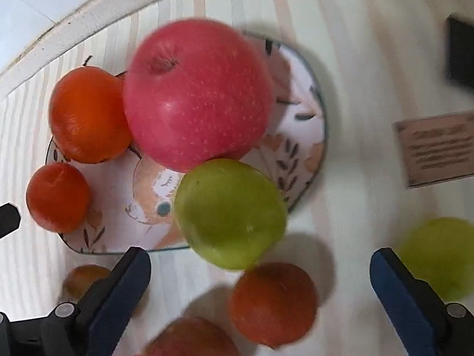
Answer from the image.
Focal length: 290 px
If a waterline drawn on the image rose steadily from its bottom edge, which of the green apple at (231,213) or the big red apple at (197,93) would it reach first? the green apple
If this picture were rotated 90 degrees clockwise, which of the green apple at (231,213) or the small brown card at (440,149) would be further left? the green apple
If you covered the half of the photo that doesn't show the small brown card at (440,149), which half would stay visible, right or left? right
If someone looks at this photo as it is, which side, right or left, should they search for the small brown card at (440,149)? right
